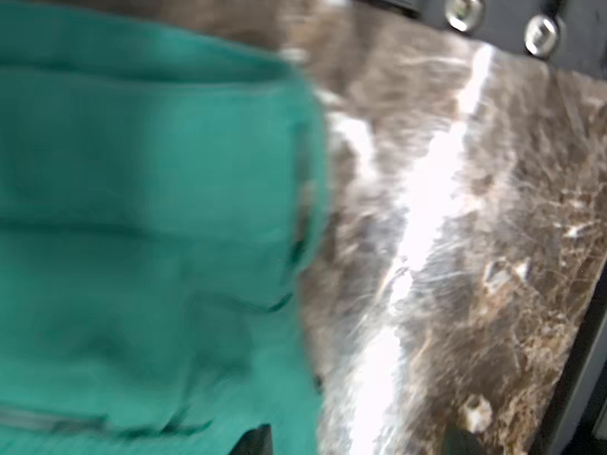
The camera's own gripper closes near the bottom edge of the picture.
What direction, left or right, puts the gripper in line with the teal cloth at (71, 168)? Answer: left
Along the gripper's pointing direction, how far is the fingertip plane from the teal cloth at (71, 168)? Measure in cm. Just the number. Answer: 3
